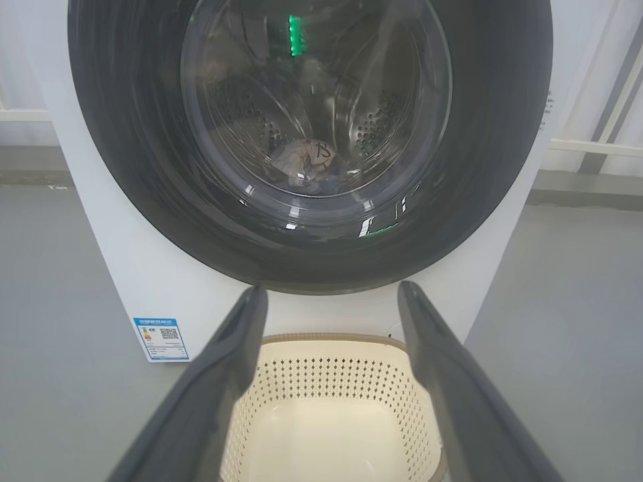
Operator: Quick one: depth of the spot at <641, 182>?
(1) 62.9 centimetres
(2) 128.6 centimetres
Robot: 2
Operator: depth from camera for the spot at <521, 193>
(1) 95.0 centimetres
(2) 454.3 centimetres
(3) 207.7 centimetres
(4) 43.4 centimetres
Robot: 4
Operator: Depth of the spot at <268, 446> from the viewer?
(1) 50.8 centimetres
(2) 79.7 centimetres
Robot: 1
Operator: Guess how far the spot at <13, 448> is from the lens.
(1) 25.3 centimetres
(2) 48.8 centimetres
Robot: 2
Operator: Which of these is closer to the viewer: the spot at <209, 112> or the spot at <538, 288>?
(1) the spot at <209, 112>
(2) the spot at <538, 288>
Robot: 1
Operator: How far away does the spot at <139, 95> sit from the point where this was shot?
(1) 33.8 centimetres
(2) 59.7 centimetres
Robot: 1
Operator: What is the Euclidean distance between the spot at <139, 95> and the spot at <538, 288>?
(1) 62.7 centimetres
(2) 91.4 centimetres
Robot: 2
